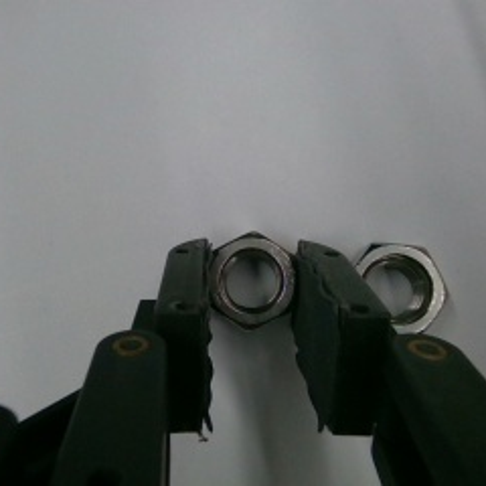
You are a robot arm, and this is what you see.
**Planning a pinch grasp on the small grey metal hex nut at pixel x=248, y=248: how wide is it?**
1.8 cm.

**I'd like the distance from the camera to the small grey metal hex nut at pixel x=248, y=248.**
8.9 cm.

